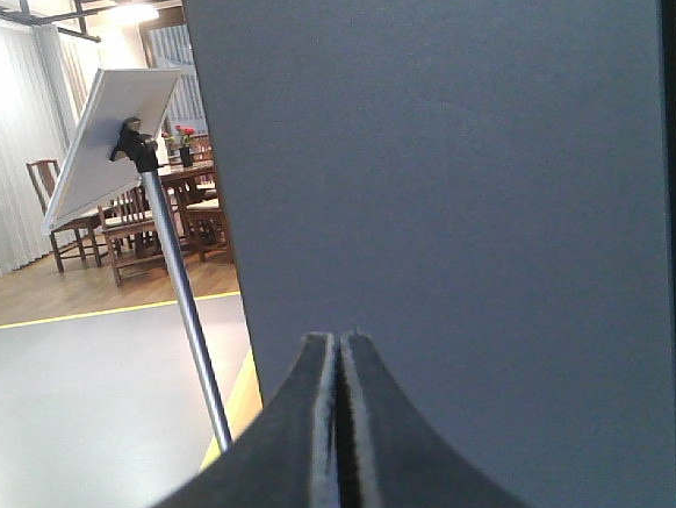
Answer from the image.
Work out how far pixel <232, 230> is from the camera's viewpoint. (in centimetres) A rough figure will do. approx. 52 centimetres
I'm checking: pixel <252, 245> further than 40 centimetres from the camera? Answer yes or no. yes
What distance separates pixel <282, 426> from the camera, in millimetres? approx. 83 millimetres
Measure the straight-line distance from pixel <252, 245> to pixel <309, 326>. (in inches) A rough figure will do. approx. 4 inches
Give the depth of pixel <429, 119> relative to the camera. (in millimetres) approx. 474 millimetres
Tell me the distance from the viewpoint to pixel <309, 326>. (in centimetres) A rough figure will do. approx. 55 centimetres
